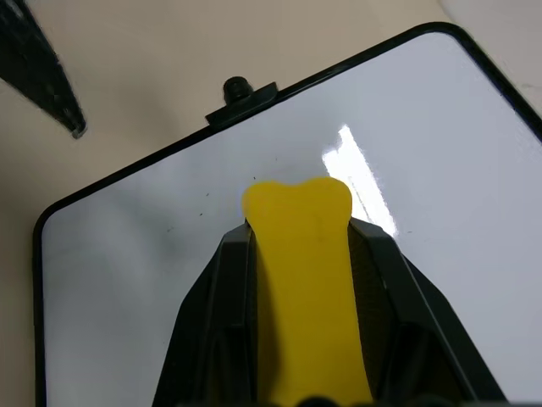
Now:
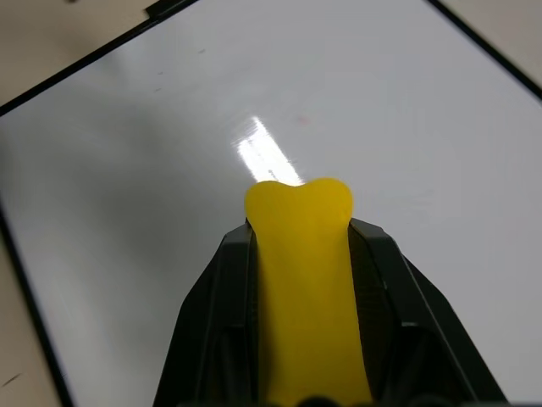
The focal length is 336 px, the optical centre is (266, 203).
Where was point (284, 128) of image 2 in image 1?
hidden
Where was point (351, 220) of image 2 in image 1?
on the gripper
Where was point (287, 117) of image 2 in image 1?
hidden
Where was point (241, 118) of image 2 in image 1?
hidden
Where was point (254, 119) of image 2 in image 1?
hidden
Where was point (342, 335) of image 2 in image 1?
moved
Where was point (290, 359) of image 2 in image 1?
moved
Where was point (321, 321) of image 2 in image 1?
moved
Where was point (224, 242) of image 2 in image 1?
on the gripper
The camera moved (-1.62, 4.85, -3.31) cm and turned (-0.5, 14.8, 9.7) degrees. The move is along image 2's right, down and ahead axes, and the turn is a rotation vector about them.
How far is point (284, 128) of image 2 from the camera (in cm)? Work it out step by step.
Match in image 1: hidden, so can't triangulate
Depth ≈ 15.1 cm
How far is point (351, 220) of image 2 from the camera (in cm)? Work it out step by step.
Match in image 1: it moves with the camera, so can't triangulate
Depth ≈ 10.2 cm
